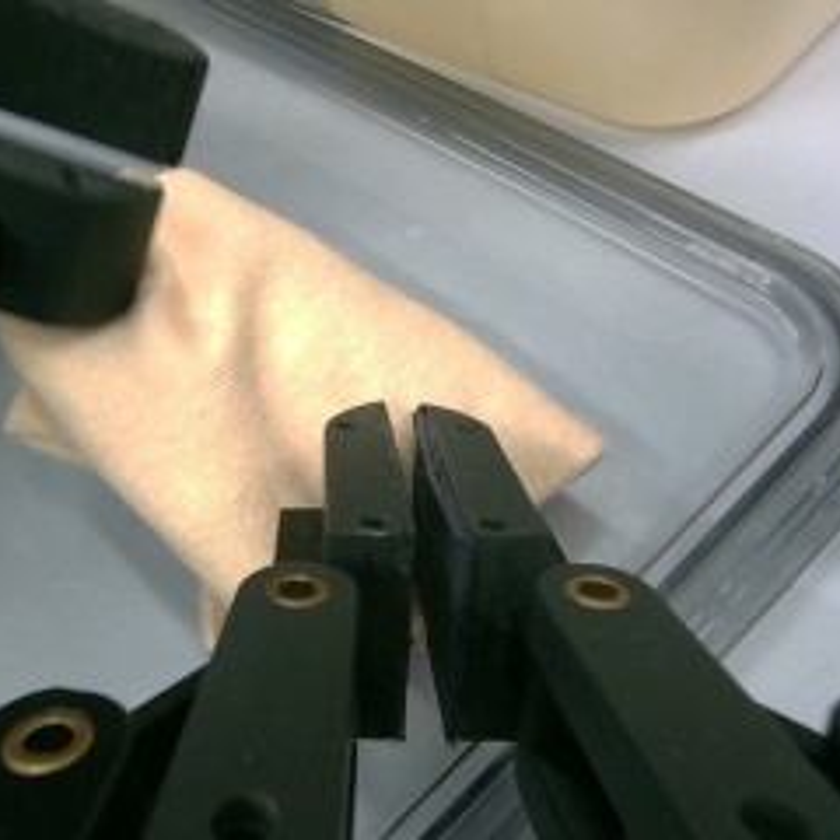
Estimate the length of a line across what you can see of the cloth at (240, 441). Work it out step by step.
Actual size ≈ 4.3 cm
Edges: (154, 528), (391, 290)
Apparent size = √((391 - 154)² + (528 - 290)²) = 336 px
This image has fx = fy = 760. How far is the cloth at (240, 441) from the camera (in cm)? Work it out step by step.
Depth = focal length × actual size / apparent size = 760 × 4.3 / 336 = 9.7 cm
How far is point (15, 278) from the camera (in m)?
0.087
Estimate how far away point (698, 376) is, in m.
0.132
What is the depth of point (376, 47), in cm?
20.1
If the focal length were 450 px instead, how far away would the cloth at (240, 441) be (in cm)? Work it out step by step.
Depth = focal length × actual size / apparent size = 450 × 4.3 / 336 = 5.8 cm
